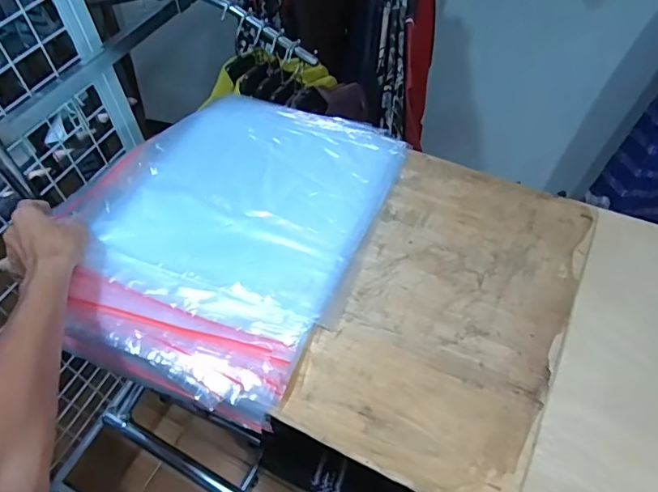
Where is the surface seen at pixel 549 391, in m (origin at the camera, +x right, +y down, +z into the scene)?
(0.227, 0.150, 0.488)

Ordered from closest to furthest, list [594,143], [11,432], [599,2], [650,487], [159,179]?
1. [11,432]
2. [650,487]
3. [159,179]
4. [599,2]
5. [594,143]

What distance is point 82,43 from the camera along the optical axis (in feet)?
2.437

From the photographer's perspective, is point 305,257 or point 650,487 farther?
point 305,257

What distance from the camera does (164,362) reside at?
0.503 meters

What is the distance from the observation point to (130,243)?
601mm

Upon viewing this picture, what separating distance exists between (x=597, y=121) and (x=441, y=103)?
50.2 centimetres

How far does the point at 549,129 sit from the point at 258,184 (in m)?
1.294

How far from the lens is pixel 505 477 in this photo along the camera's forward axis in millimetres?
446

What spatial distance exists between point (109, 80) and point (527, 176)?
53.93 inches

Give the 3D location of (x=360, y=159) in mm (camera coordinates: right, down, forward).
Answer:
(45, -125, 682)

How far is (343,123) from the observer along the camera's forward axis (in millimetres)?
730

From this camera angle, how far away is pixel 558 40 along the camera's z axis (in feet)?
4.810

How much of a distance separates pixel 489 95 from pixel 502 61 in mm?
111

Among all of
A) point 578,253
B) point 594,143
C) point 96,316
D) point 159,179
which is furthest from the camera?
point 594,143

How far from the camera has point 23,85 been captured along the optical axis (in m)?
0.695

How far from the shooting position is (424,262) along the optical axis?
584mm

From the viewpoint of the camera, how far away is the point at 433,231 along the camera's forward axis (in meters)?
0.610

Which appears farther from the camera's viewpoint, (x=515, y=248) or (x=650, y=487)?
(x=515, y=248)

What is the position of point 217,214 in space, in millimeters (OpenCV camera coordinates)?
(-149, -43, 633)

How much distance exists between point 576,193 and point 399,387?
143.0 centimetres

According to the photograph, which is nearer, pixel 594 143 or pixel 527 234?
pixel 527 234

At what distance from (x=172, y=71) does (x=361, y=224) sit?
1777 millimetres
